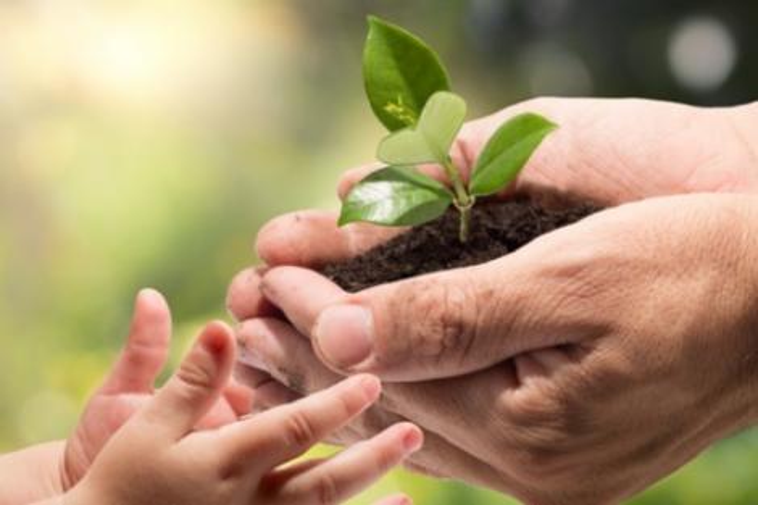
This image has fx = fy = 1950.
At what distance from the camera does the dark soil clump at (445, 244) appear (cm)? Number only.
53.2

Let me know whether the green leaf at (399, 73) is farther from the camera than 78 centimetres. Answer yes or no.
no

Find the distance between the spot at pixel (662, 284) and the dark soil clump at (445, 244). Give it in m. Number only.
0.063

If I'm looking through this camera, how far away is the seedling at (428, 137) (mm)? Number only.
516

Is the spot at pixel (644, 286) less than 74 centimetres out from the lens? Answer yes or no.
yes

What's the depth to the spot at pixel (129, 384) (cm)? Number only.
58.6

